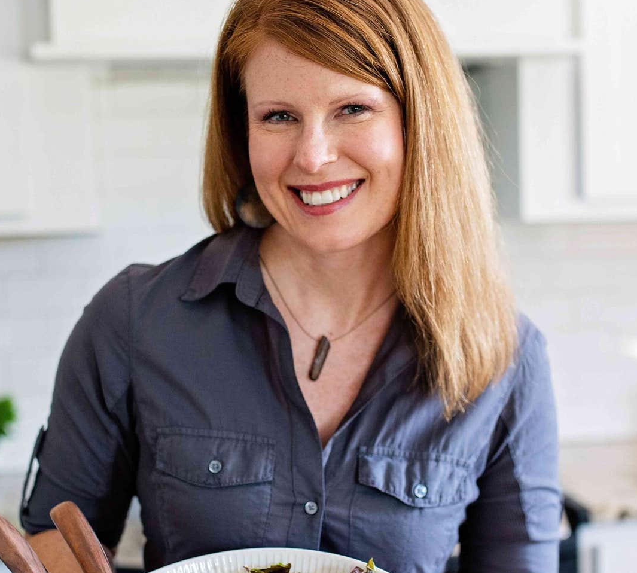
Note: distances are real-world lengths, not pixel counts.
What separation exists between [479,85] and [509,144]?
0.26m

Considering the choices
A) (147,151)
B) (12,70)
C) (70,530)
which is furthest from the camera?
(147,151)

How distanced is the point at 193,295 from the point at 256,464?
23 cm

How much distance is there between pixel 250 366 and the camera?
1121mm

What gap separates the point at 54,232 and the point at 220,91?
865 millimetres

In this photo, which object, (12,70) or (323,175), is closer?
(323,175)

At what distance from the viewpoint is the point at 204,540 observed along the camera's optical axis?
1087 millimetres

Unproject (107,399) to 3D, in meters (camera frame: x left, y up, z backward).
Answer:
(0.26, -0.14, -1.11)

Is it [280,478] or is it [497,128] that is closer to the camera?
[280,478]

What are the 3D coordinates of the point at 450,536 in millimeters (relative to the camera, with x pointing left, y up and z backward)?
(-168, -318, -1135)

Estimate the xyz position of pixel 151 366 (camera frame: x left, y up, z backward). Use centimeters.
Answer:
(21, -10, -112)

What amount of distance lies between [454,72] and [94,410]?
607mm

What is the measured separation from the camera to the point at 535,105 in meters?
1.95

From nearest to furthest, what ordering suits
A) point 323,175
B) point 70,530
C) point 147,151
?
point 70,530 → point 323,175 → point 147,151

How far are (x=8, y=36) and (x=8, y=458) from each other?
3.44 feet

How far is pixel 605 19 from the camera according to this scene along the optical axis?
1.95m

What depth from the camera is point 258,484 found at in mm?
1083

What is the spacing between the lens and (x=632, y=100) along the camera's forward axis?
6.47 feet

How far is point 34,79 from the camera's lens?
1837 millimetres

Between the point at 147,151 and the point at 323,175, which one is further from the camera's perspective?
the point at 147,151

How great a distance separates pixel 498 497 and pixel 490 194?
40 centimetres

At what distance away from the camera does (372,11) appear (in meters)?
1.00

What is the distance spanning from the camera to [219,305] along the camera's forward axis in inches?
45.5
